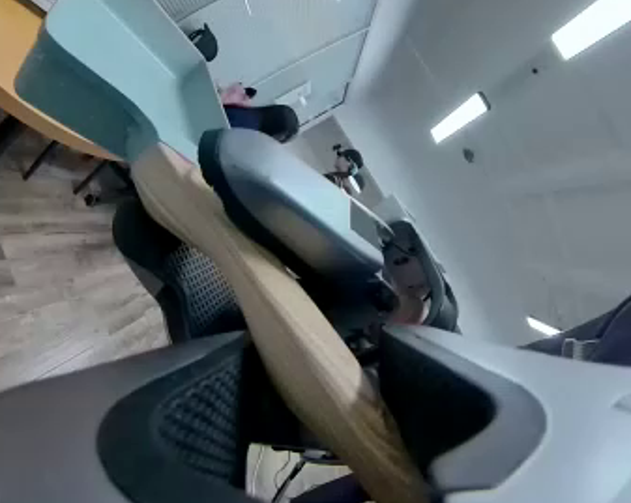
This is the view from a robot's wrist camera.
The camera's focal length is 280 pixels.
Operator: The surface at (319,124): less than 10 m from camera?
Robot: Yes
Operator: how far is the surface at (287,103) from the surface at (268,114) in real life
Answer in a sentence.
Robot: From the surface at (268,114) to the surface at (287,103) it is 1.7 m.
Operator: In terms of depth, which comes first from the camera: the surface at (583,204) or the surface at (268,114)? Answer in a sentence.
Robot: Of the surface at (268,114) and the surface at (583,204), the one nearer the lens is the surface at (268,114).
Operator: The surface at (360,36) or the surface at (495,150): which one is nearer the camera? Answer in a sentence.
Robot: Of the surface at (495,150) and the surface at (360,36), the one nearer the lens is the surface at (360,36).
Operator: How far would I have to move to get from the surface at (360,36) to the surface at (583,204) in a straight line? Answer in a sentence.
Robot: Measured in 3D, the distance from the surface at (360,36) to the surface at (583,204) is 2.9 m.
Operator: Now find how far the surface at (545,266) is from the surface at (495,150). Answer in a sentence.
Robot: Between the surface at (495,150) and the surface at (545,266), the distance is 1.7 m.
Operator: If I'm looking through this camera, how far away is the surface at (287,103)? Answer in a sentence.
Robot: Relative to the camera, the surface at (287,103) sits at a depth of 2.9 m.
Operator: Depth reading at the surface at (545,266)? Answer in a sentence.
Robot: The z-distance from the camera to the surface at (545,266) is 3.1 m.
